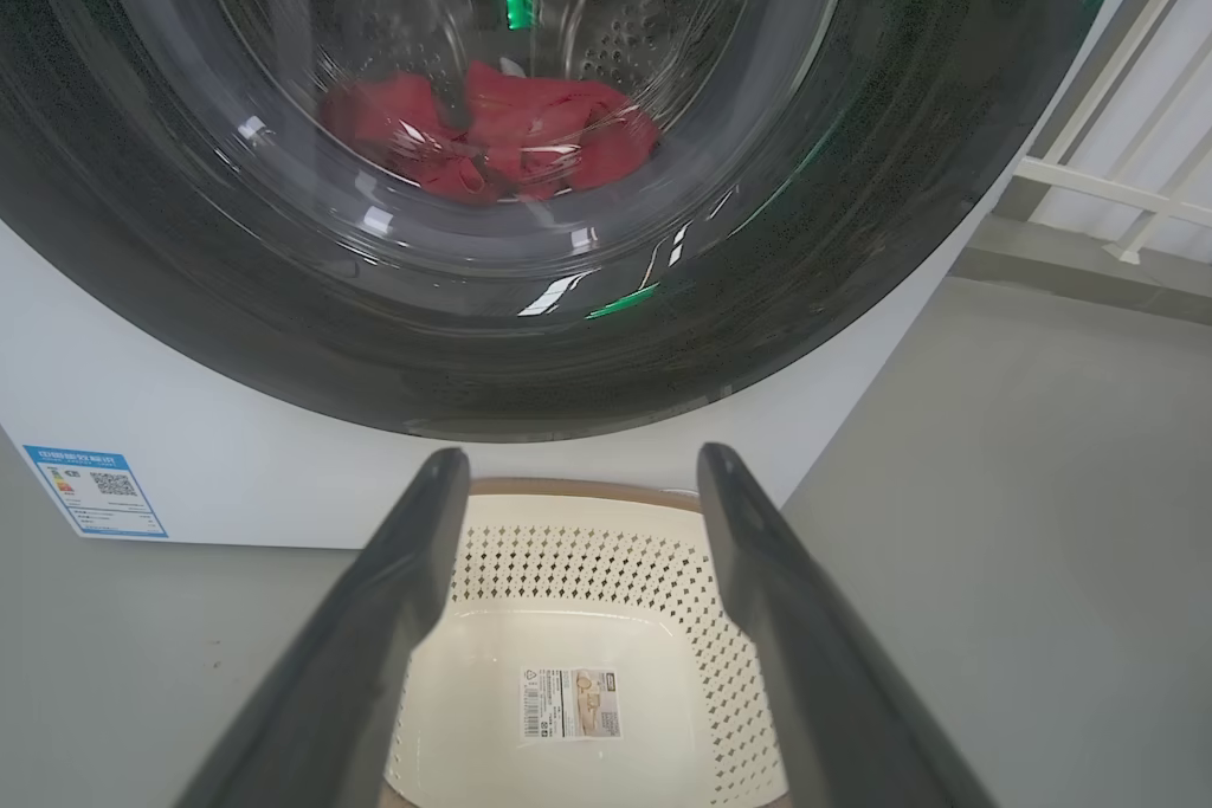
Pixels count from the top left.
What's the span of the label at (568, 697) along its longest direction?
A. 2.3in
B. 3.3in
B. 3.3in

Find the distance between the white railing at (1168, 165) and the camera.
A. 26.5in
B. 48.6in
B. 48.6in

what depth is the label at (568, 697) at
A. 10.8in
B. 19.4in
B. 19.4in

